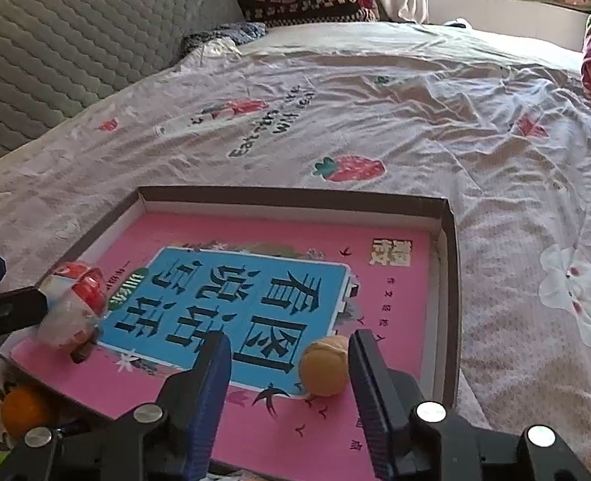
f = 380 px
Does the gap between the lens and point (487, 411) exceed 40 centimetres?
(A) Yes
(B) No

B

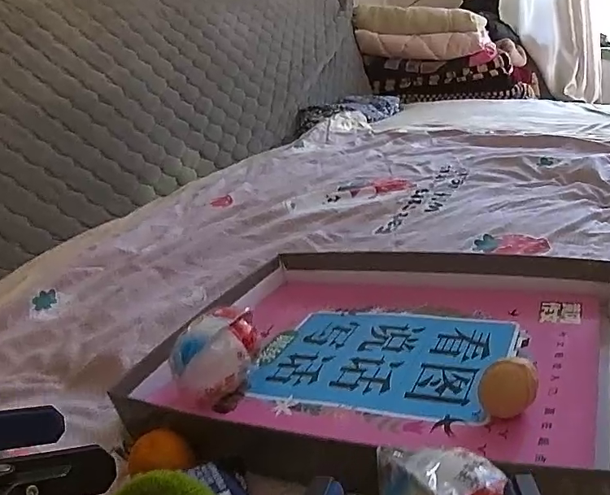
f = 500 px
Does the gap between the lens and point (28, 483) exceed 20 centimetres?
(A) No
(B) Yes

A

